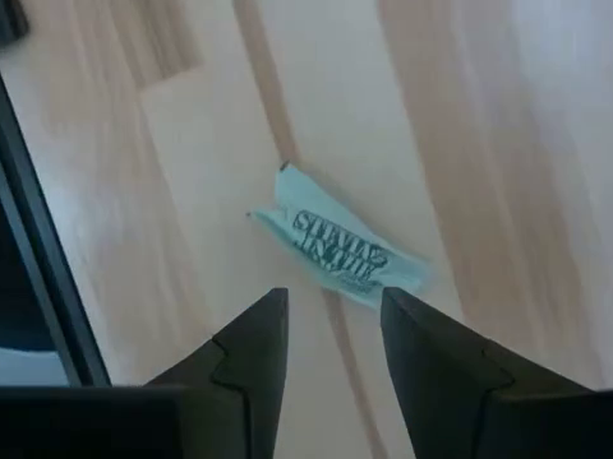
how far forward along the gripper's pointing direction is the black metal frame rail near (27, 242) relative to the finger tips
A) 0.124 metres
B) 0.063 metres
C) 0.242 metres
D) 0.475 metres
B
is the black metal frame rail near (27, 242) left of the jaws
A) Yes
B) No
A
